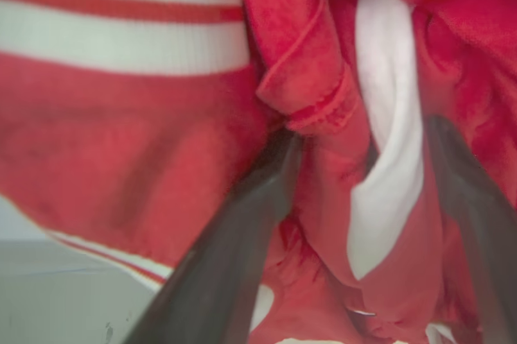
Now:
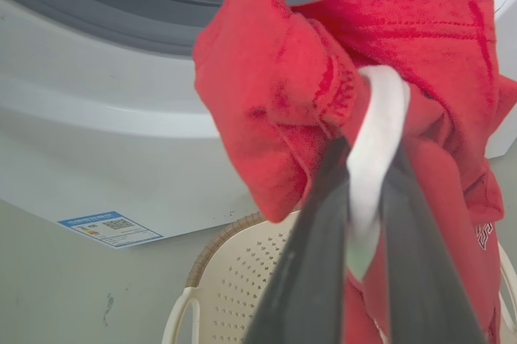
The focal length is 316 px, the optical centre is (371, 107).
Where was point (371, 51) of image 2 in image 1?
moved
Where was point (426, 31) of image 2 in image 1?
moved
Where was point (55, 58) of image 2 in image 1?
out of view
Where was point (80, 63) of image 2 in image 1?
out of view
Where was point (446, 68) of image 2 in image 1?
moved
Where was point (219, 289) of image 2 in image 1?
out of view
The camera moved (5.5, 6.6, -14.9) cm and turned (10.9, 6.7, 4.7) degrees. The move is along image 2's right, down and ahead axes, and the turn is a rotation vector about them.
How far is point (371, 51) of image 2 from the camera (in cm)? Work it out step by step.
In image 1: it moved, so can't triangulate
Estimated depth: about 12.8 cm
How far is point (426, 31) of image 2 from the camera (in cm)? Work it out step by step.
In image 1: it moved, so can't triangulate
Estimated depth: about 12.5 cm
